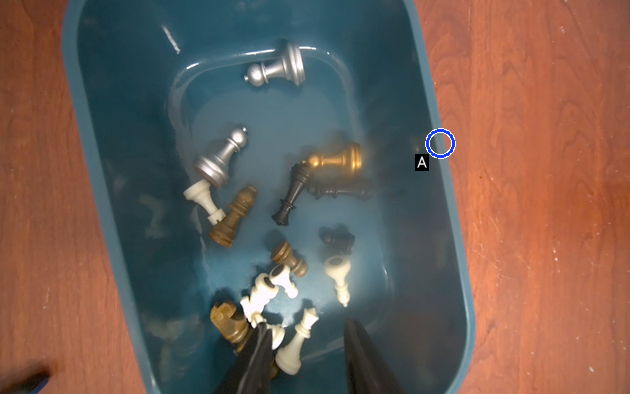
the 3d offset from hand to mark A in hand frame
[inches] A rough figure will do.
3 right, 2 up, 2 forward
